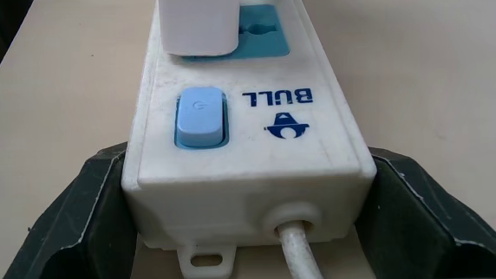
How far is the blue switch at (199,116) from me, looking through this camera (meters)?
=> 0.079
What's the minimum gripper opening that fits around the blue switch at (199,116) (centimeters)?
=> 1.1
